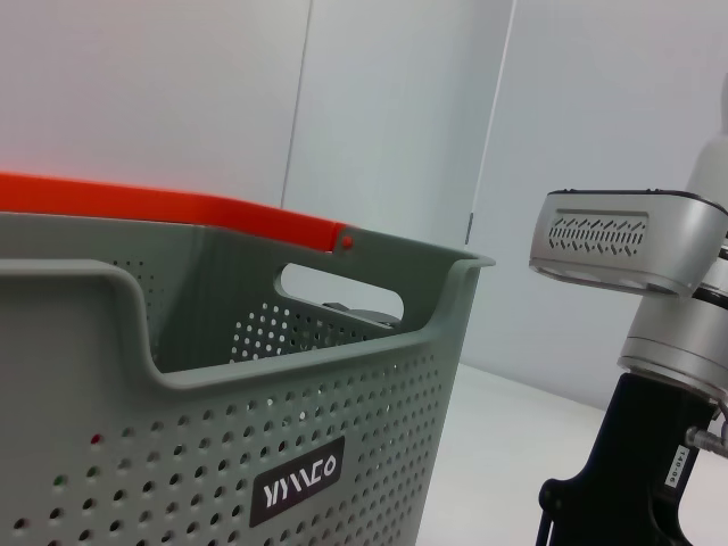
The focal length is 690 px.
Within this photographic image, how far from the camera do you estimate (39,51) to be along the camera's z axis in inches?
16.59

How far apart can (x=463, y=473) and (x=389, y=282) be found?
0.698 ft

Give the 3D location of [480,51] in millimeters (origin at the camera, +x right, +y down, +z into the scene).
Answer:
(151, -276, 850)

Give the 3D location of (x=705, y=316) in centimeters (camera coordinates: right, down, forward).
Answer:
(15.1, 1.7, 30.3)

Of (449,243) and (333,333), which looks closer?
(333,333)

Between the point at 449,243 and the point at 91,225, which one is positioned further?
the point at 449,243

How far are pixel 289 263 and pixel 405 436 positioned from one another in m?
0.198

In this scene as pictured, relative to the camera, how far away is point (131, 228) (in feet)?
1.609

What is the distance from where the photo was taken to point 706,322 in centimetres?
30.3

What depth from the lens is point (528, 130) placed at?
899 mm

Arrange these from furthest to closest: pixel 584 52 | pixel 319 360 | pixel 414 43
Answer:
pixel 584 52, pixel 414 43, pixel 319 360

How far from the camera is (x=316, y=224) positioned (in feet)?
1.671

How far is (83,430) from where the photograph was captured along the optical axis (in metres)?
0.199

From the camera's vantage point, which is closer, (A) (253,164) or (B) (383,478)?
(B) (383,478)

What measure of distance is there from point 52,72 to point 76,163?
0.058 m

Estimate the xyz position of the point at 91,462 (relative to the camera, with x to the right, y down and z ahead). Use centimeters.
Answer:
(-7.7, 5.4, 20.4)

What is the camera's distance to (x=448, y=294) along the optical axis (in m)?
0.359

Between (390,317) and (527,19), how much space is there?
0.528m

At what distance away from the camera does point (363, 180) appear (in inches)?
28.24

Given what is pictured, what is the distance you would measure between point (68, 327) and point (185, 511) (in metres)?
0.087

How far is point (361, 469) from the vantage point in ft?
1.074

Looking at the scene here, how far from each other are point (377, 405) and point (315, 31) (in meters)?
0.395

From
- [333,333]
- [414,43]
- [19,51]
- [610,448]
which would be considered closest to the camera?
[610,448]
